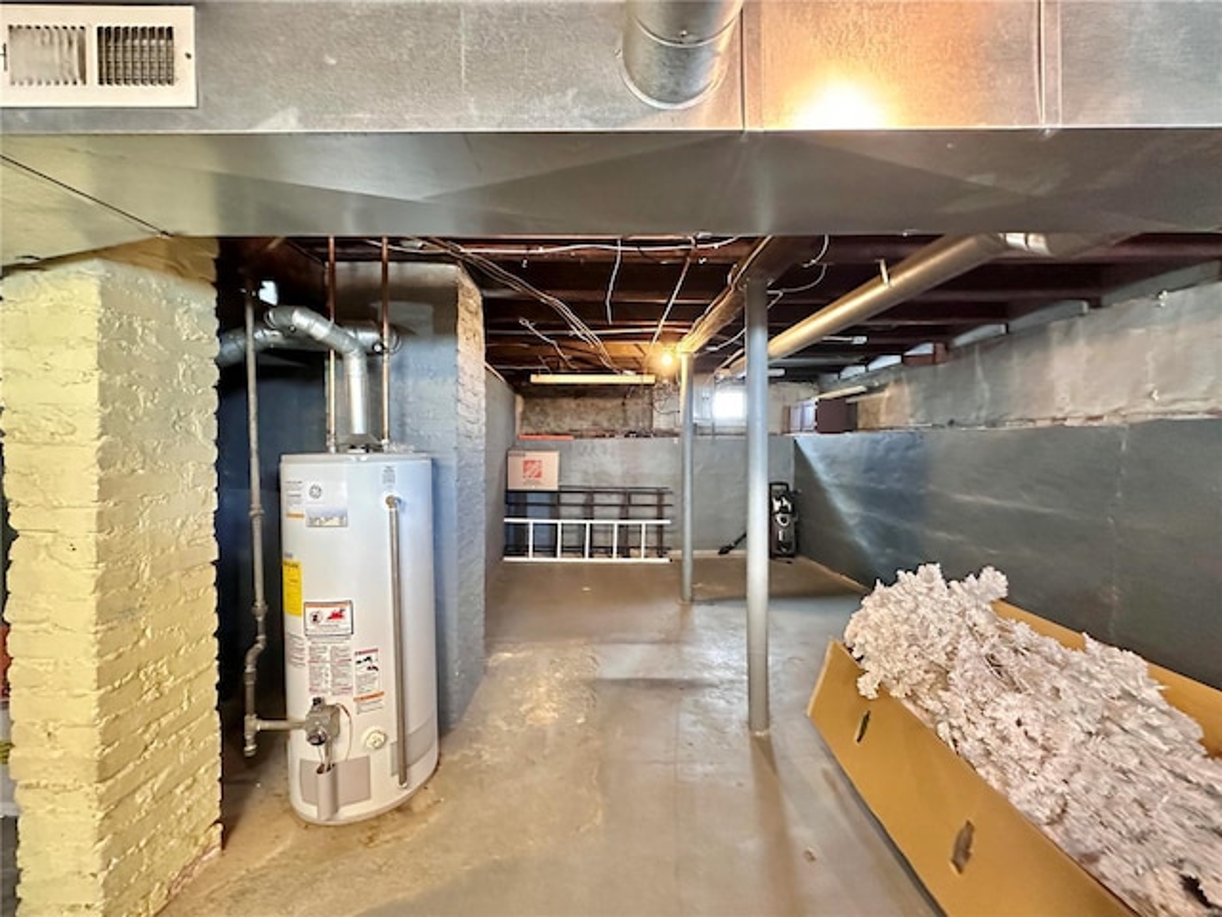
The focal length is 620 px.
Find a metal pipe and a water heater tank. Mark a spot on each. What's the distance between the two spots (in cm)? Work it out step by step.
Metal pipe: pixel (254, 533), depth ≈ 210.8 cm
Water heater tank: pixel (358, 629), depth ≈ 204.0 cm
Offset in the image plane ≈ 48.5 cm
Depth offset = 210.8 − 204.0 = 6.8 cm
Straight-line distance = √(offset in the image plane² + depth offset²) = √(48.5² + 6.8²) = 49.0 cm
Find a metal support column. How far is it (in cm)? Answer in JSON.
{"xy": [757, 505], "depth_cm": 276.4}
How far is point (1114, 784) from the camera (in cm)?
156.0
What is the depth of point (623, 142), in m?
1.263
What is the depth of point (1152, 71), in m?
1.232
